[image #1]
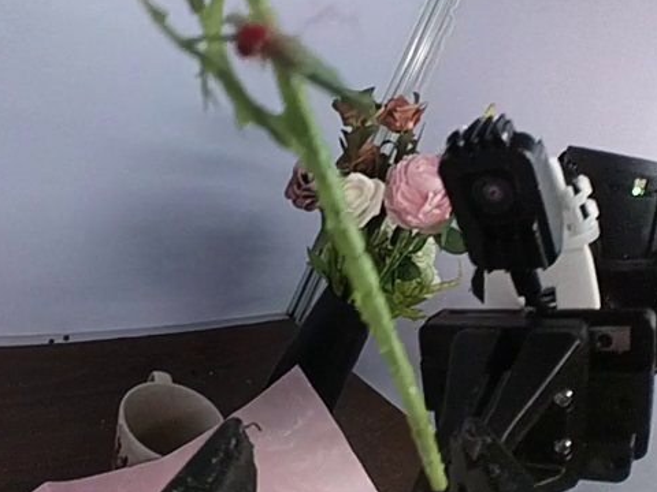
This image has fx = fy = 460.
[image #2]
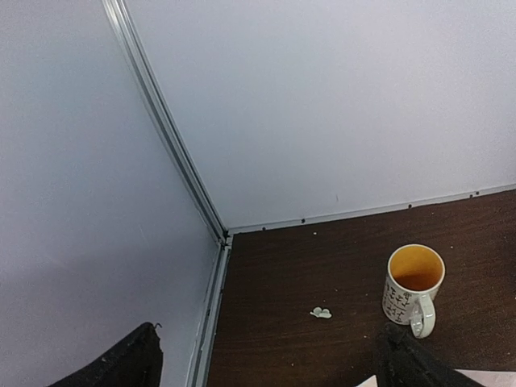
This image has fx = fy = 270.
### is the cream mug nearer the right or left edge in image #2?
right

